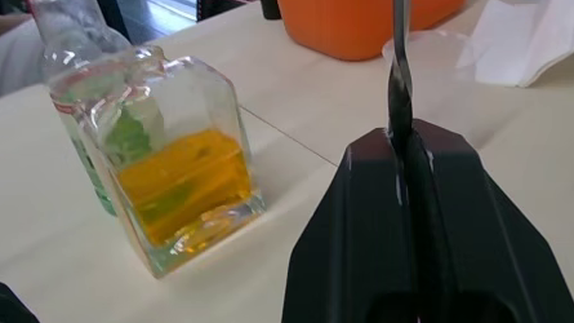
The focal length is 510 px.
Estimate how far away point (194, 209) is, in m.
0.333
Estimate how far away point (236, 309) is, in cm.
30.6
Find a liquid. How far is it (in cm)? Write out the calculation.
Location: (185, 190)
Endpoints: (138, 219), (247, 165)
Size in the image = √((247 - 138)² + (219 - 165)²) = 122 px
Real size ≈ 7.7 cm
Distance from the camera = focal length · real size / size in the image = 510 · 7.7 / 122 = 32.2 cm
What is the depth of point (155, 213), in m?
0.317
